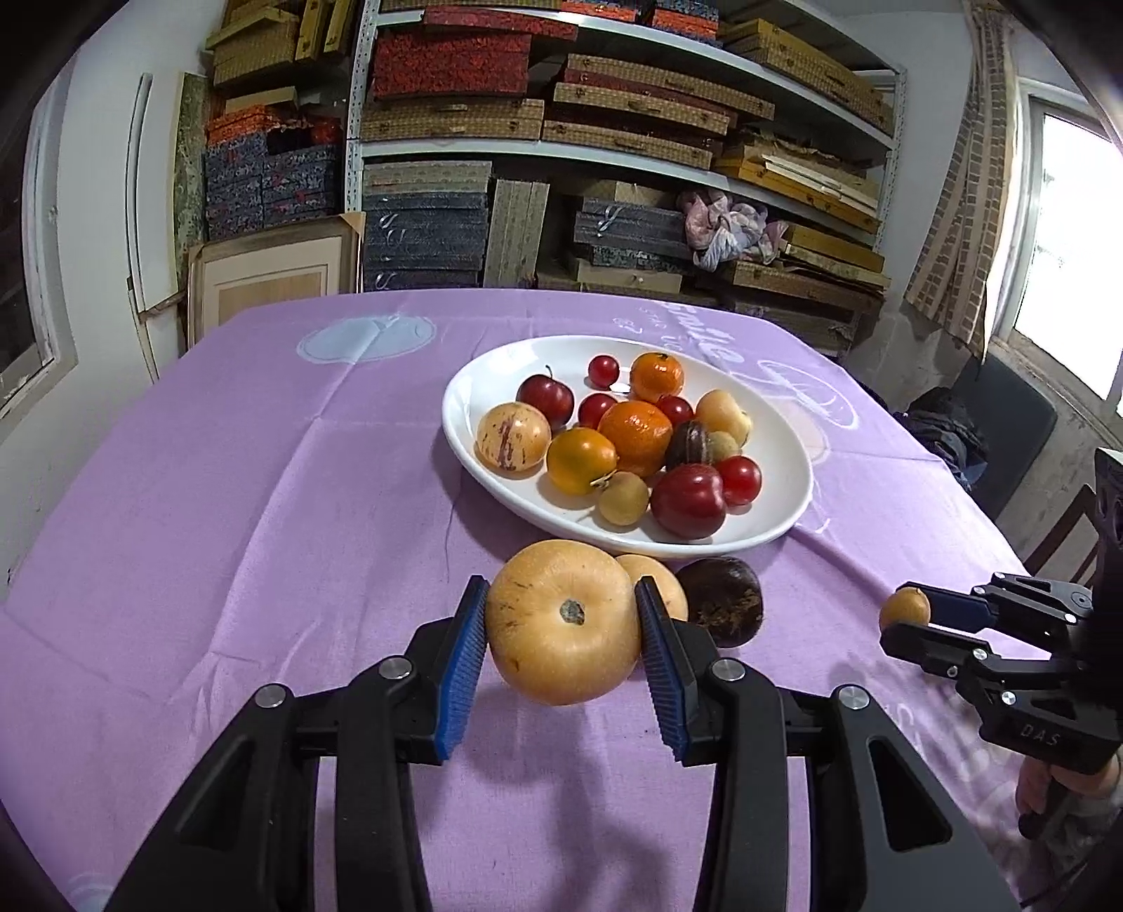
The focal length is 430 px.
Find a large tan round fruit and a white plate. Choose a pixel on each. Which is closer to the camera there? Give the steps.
Large tan round fruit: pixel (559, 615), depth ≈ 10.5 cm
White plate: pixel (489, 381), depth ≈ 32.0 cm
Compare the depths: 10.5 < 32.0
Closer: large tan round fruit
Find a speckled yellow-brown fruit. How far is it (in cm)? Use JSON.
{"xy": [906, 602], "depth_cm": 14.2}
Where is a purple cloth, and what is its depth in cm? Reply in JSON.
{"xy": [278, 511], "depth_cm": 22.4}
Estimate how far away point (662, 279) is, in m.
1.290
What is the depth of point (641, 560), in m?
0.176
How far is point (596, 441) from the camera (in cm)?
23.7
